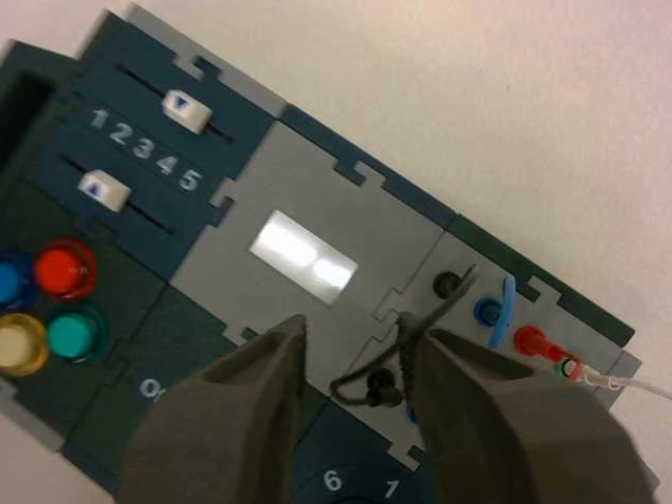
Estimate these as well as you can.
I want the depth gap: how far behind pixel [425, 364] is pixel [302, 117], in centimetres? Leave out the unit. 10.5
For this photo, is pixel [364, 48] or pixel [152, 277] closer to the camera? pixel [152, 277]
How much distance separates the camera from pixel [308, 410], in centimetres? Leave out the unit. 21.8
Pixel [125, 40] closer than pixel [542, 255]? Yes.
